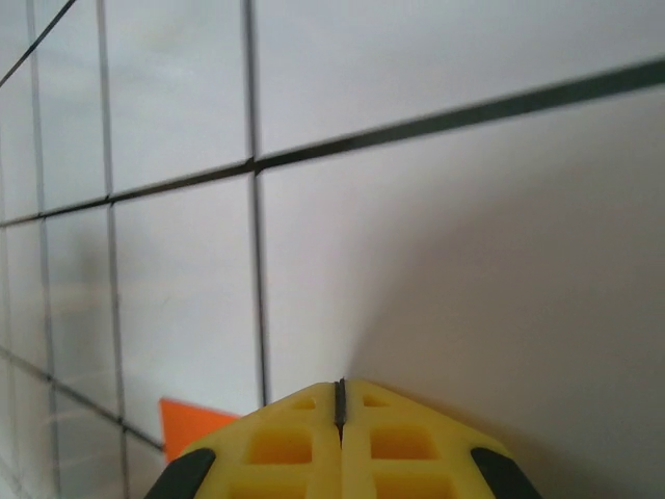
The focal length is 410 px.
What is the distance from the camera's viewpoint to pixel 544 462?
0.070 m

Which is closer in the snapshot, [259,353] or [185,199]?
[259,353]

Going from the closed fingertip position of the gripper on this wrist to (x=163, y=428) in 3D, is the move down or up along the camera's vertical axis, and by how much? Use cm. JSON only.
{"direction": "down", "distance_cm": 3.3}

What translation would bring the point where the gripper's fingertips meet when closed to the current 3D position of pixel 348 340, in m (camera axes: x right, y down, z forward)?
(0.002, -0.014, 0.003)

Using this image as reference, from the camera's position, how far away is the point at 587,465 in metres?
0.066

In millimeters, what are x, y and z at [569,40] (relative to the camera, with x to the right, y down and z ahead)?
(38, -34, 65)

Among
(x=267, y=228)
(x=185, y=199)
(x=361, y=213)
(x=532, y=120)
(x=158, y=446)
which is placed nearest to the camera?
(x=532, y=120)

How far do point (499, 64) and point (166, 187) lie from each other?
11.7cm

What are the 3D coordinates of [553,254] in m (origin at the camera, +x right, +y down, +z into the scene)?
(0.037, 0.000, 0.068)

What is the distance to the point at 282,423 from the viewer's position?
0.072 m

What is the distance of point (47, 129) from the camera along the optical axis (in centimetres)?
23.1

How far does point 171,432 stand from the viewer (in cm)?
15.3

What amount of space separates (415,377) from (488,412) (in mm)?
16

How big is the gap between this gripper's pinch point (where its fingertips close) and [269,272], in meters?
0.040

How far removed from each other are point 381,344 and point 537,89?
57 millimetres

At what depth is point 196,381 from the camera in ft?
0.460

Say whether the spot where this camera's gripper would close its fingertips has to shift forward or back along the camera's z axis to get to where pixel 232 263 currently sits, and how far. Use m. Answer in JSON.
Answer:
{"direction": "forward", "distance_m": 0.031}

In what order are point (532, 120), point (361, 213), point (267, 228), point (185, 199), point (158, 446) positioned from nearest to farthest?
point (532, 120) < point (361, 213) < point (267, 228) < point (185, 199) < point (158, 446)

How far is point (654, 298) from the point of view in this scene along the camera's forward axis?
59 millimetres

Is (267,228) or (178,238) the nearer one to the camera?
(267,228)

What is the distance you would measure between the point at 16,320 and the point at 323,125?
31.1cm

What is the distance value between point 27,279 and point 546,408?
31.2cm

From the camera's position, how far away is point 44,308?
249 mm

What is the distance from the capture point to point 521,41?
69mm

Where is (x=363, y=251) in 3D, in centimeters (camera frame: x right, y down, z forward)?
(0.7, -0.1, 9.3)

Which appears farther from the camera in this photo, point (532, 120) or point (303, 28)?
point (303, 28)

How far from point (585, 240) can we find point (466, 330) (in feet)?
0.085
